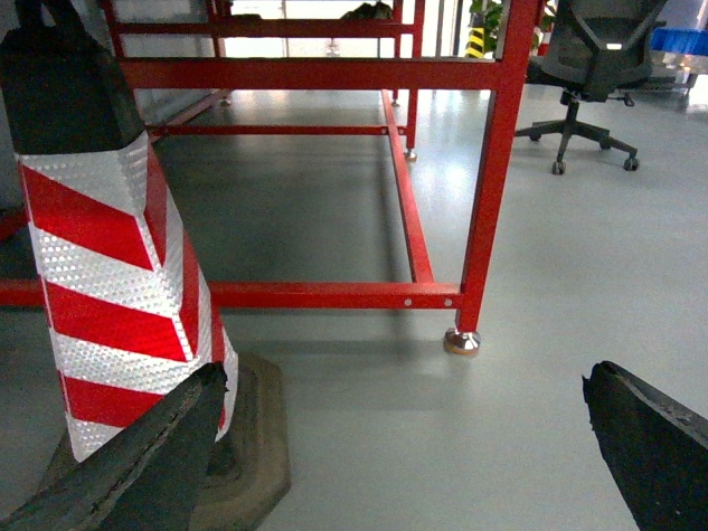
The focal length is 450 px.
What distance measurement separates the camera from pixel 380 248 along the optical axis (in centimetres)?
139.9

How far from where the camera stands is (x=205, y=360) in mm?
624

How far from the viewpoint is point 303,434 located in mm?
791

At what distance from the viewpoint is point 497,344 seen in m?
1.000

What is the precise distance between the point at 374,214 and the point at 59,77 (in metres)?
1.261

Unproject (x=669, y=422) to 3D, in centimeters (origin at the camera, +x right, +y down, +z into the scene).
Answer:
(5.6, 2.8, 7.8)

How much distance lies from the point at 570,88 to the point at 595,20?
264 millimetres

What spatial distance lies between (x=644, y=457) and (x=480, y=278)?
82.3cm

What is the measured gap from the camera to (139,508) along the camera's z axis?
68 millimetres

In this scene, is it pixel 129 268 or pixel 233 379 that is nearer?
pixel 129 268

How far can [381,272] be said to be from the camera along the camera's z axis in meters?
1.274

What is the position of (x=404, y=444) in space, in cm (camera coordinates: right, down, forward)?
(8.8, 31.4, 77.8)

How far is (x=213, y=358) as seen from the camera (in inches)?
25.97

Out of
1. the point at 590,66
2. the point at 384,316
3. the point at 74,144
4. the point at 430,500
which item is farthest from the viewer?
the point at 590,66

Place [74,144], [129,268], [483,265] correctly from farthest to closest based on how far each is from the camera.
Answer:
[483,265] > [129,268] > [74,144]

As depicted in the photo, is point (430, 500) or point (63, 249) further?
point (430, 500)

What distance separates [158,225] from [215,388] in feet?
1.587

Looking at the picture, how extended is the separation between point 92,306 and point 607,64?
203.8 centimetres

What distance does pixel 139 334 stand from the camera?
21.90 inches

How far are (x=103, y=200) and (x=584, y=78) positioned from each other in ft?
6.546

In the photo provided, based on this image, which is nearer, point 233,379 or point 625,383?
point 625,383

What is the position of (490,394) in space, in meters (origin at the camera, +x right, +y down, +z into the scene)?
(0.269, 0.255, 0.877)

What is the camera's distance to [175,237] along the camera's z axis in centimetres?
57.2
